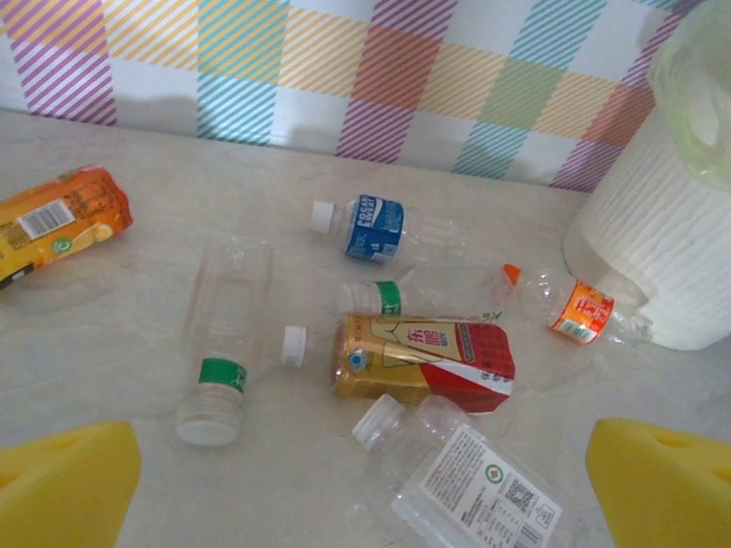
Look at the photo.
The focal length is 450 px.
The left/right displacement of the orange-labelled bottle relative to the tool tip is twenty-two centimetres to the right.
Measured left/right from the fingertips, the white label sits seven centimetres to the right.
Judging by the wrist camera, the tool tip reaches alignment with the white label by moving down.
